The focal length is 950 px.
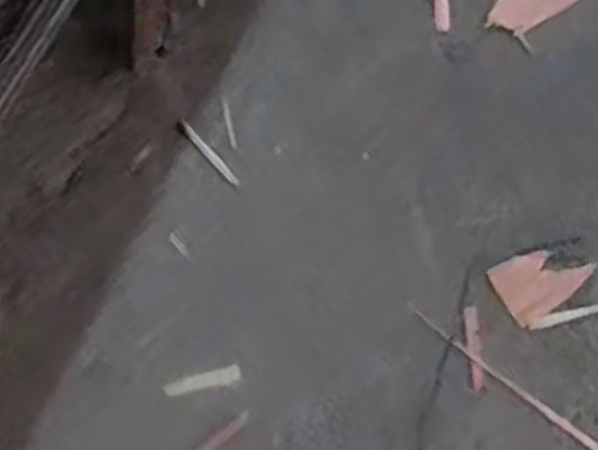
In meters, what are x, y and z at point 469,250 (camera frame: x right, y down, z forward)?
(0.276, 0.041, 1.571)

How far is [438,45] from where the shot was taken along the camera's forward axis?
67.37 inches

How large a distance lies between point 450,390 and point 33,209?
713 mm

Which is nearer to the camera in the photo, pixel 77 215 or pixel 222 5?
pixel 77 215

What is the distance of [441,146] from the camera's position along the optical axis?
1640 millimetres

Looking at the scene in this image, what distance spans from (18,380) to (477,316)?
734mm

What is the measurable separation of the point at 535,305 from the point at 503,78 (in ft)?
1.328

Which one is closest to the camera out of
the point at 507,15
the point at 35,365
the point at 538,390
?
the point at 35,365

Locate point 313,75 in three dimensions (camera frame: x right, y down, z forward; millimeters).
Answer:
(25, -259, 1651)

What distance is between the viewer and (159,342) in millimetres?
1472

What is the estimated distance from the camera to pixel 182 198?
154.7 cm

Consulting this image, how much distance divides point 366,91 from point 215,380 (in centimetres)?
56.4

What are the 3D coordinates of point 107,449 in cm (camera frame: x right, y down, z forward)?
(-28.3, 33.1, 140.3)

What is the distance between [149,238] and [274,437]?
36.8 centimetres

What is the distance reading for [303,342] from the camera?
4.921 feet

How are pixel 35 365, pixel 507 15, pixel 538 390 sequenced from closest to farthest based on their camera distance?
pixel 35 365, pixel 538 390, pixel 507 15

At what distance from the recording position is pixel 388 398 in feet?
4.883

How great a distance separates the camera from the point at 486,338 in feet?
5.259

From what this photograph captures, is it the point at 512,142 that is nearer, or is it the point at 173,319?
the point at 173,319

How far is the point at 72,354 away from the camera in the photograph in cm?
142.4

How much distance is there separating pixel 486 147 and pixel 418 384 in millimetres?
428

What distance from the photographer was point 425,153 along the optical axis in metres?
1.633

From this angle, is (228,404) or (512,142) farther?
(512,142)
